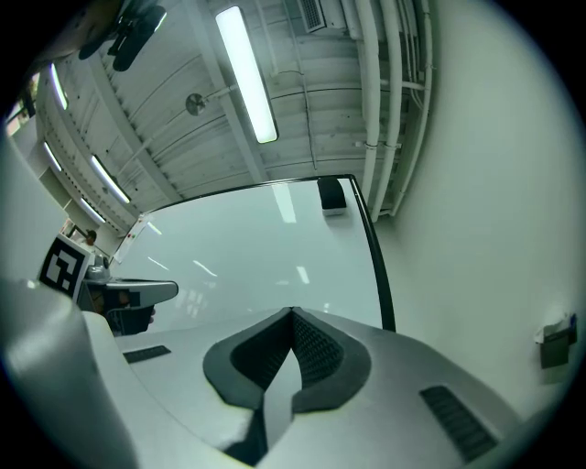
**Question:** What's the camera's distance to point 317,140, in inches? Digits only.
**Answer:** 49.3

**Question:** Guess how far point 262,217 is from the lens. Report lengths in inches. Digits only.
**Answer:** 13.1

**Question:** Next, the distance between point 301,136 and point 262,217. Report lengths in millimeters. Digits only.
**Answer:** 1342

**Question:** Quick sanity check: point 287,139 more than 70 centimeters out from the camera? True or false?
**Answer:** True

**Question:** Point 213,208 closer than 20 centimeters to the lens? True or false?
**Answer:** False

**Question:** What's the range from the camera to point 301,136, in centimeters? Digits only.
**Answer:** 122.8

